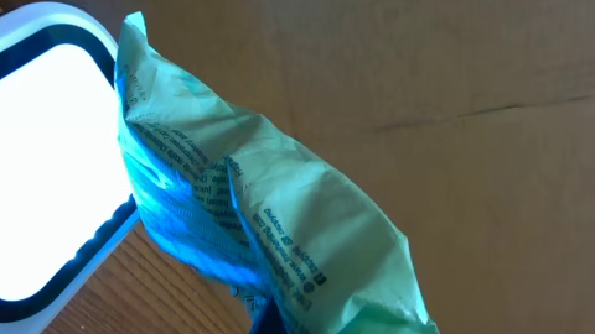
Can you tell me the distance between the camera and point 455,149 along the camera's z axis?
248mm

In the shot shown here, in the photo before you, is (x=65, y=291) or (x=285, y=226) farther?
(x=65, y=291)

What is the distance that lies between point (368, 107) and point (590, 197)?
0.162 metres

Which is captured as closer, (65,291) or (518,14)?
(65,291)

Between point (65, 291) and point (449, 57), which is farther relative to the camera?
point (449, 57)

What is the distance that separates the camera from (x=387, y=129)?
0.246 metres

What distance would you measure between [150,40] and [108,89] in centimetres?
8.9

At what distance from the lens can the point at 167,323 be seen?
0.297 meters

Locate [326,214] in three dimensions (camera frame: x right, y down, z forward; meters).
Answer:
(0.006, 0.010, 0.083)

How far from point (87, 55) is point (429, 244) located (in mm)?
258

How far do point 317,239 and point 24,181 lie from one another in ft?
0.350

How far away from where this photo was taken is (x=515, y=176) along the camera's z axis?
254mm

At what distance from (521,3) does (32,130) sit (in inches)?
8.41

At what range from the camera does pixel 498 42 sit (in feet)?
0.661

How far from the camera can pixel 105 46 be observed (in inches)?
5.92

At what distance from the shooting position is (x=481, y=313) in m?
0.350

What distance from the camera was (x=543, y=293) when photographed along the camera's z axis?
0.322m

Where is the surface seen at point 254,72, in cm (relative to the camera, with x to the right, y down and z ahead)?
(-2.5, -5.5, 23.4)

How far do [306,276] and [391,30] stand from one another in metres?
0.167

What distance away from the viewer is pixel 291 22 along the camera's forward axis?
0.695 ft

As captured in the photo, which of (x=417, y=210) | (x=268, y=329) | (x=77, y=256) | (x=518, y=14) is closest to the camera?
(x=268, y=329)

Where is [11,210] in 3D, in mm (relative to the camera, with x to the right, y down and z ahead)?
(-90, 14, 130)

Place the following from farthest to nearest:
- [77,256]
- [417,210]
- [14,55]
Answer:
[417,210] > [77,256] > [14,55]
